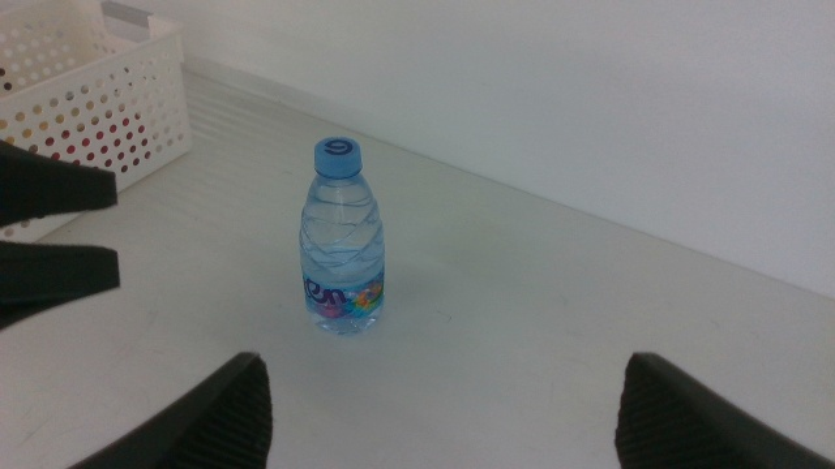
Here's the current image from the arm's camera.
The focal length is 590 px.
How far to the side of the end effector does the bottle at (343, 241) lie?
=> left by 6.0cm
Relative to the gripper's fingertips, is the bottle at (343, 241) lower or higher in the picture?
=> higher
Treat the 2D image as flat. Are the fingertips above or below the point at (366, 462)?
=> above
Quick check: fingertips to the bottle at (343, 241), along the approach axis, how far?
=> 29.1cm
